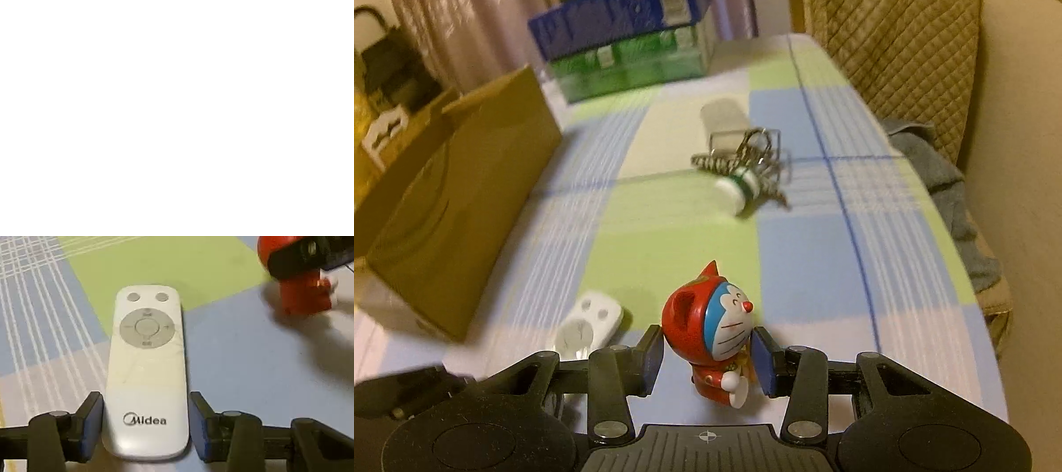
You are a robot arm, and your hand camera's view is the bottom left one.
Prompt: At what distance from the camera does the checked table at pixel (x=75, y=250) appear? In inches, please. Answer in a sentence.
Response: The estimated depth of the checked table at pixel (x=75, y=250) from the camera is 10.9 inches.

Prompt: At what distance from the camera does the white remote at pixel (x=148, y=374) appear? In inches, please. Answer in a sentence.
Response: The estimated depth of the white remote at pixel (x=148, y=374) from the camera is 6.7 inches.

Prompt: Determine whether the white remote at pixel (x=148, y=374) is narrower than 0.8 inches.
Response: no

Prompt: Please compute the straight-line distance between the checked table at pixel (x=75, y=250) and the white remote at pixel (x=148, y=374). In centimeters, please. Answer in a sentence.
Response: The checked table at pixel (x=75, y=250) and the white remote at pixel (x=148, y=374) sit about 15.2 centimeters from each other.

